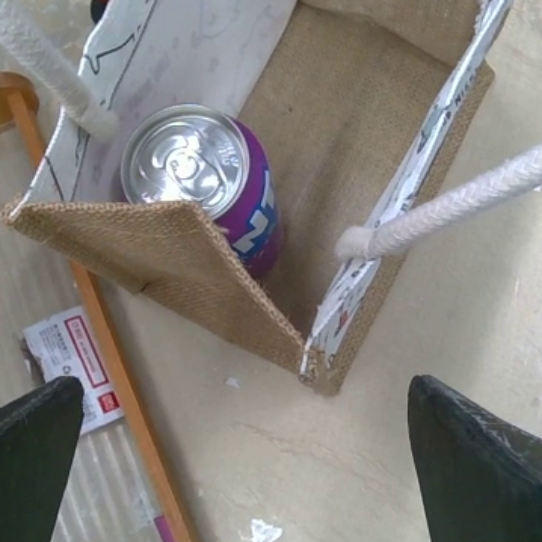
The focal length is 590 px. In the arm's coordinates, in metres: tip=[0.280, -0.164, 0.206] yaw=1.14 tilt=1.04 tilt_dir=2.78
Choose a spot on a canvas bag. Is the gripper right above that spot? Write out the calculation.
Canvas bag: pixel (323, 33)
Going straight down, the gripper lands at: (300, 403)
Offset right in the picture ≈ 0.018 m
Offset up in the picture ≈ 0.226 m
Picture right, in the arm's axes = (cos(yaw), sin(yaw)) = (cos(1.14), sin(1.14)) = (0.418, 0.909)
Picture up, in the arm's axes = (-sin(yaw), cos(yaw)) = (-0.909, 0.418)
Move = offset right × picture right + offset up × picture up = 0.018 × (0.418, 0.909) + 0.226 × (-0.909, 0.418) = (-0.198, 0.111) m
New position = tip + move = (0.280, -0.164) + (-0.198, 0.111) = (0.082, -0.053) m
Length of the move = √((-0.198)² + 0.111²) = 0.227 m
Lined up (within 0.02 m)? 0.227 ≥ 0.02, so no
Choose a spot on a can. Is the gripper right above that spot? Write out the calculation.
Can: pixel (189, 151)
Going straight down, the gripper lands at: (300, 403)
Offset right in the picture ≈ -0.036 m
Offset up in the picture ≈ 0.100 m
Picture right, in the arm's axes = (cos(yaw), sin(yaw)) = (cos(1.14), sin(1.14)) = (0.418, 0.909)
Picture up, in the arm's axes = (-sin(yaw), cos(yaw)) = (-0.909, 0.418)
Move = offset right × picture right + offset up × picture up = -0.036 × (0.418, 0.909) + 0.100 × (-0.909, 0.418) = (-0.106, 0.009) m
New position = tip + move = (0.280, -0.164) + (-0.106, 0.009) = (0.174, -0.155) m
Length of the move = √((-0.106)² + 0.009²) = 0.106 m
Lined up (within 0.02 m)? 0.106 ≥ 0.02, so no
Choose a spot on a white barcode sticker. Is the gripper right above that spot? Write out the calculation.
White barcode sticker: pixel (62, 346)
Going straight down, the gripper lands at: (300, 403)
Offset right in the picture ≈ -0.131 m
Offset up in the picture ≈ 0.031 m
Picture right, in the arm's axes = (cos(yaw), sin(yaw)) = (cos(1.14), sin(1.14)) = (0.418, 0.909)
Picture up, in the arm's axes = (-sin(yaw), cos(yaw)) = (-0.909, 0.418)
Move = offset right × picture right + offset up × picture up = -0.131 × (0.418, 0.909) + 0.031 × (-0.909, 0.418) = (-0.083, -0.106) m
New position = tip + move = (0.280, -0.164) + (-0.083, -0.106) = (0.197, -0.270) m
Length of the move = √((-0.083)² + (-0.106)²) = 0.135 m
Lined up (within 0.02 m)? 0.135 ≥ 0.02, so no
